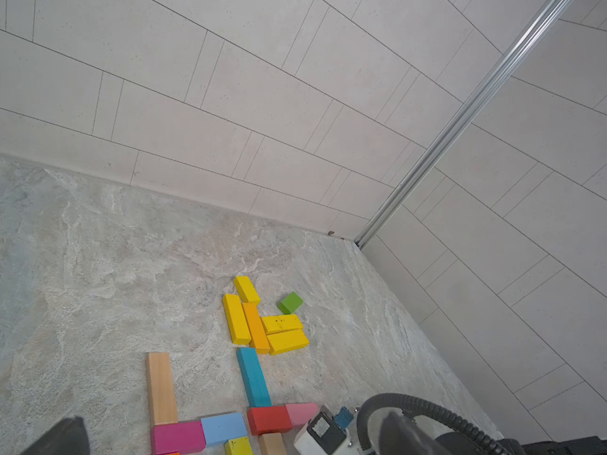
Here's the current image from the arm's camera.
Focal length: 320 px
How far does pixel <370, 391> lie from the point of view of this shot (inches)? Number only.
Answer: 23.5
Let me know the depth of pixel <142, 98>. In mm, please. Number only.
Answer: 570
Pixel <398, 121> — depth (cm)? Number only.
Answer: 92.6
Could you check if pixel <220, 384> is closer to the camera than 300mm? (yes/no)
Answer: no
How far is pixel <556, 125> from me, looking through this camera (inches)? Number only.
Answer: 34.4
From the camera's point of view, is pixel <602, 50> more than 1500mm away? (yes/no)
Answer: no
